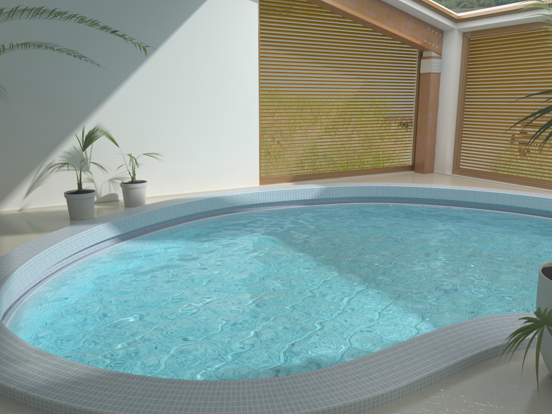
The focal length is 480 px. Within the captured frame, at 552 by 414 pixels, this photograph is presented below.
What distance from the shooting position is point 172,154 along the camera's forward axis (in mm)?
8204

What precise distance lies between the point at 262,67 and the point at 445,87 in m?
4.10

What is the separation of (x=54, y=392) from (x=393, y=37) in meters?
9.33

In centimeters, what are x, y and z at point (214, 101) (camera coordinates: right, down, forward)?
(-106, -183, 841)

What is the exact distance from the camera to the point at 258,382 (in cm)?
268

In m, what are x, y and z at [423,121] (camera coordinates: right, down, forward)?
(3.25, -1.90, 10.69)

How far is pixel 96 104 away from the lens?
24.5ft

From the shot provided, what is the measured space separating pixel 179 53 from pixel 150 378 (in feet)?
20.8

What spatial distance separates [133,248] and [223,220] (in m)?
1.80

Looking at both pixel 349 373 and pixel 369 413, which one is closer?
pixel 369 413

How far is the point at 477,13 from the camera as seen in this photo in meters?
9.45

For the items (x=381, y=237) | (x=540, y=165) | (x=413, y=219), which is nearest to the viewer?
(x=381, y=237)

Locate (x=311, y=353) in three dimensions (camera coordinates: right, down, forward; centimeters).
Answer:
(27, 110, 365)

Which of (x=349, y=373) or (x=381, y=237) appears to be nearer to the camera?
(x=349, y=373)

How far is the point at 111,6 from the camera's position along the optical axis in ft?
24.0

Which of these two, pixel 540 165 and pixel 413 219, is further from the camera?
pixel 540 165

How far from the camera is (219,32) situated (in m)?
8.22

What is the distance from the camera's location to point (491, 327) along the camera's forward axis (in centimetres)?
333

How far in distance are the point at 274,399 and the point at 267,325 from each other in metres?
1.57

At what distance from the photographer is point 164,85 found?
7928 mm

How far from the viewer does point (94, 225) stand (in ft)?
19.8

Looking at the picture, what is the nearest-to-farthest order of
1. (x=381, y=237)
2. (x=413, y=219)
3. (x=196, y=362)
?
(x=196, y=362), (x=381, y=237), (x=413, y=219)

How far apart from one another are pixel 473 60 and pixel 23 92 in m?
8.64
